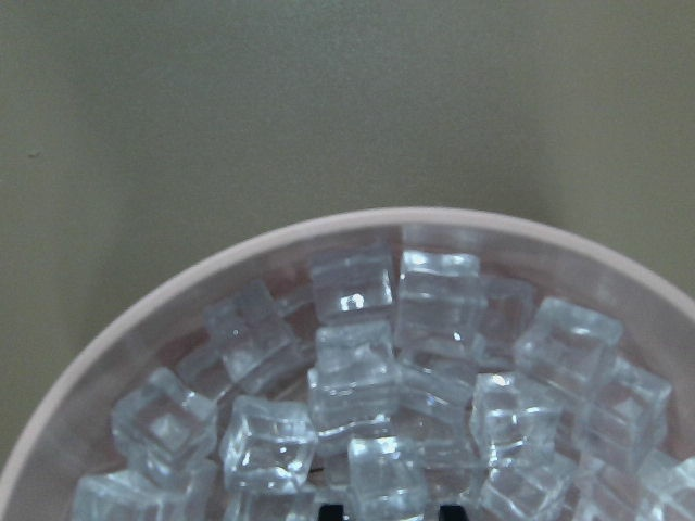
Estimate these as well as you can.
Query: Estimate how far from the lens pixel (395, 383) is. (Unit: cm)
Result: approximately 14.5 centimeters
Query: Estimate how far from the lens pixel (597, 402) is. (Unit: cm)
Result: approximately 14.3 centimeters
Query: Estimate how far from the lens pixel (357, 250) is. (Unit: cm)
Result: approximately 12.8 centimeters
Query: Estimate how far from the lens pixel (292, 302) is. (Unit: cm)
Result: approximately 14.3 centimeters
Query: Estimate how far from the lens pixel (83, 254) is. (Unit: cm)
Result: approximately 20.5 centimeters
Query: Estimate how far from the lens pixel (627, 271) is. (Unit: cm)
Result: approximately 11.0 centimeters
